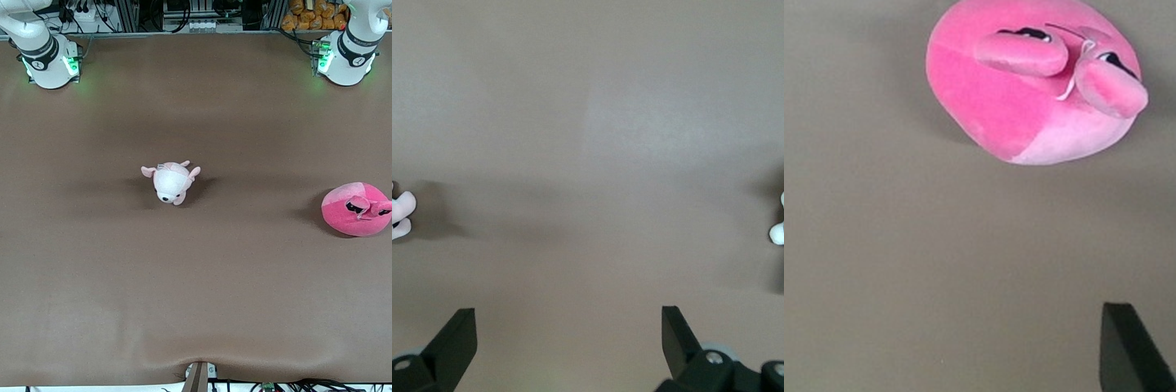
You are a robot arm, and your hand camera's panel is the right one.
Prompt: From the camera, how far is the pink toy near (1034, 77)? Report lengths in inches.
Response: 17.0 inches

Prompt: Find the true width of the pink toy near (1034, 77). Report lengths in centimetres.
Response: 17.3 centimetres

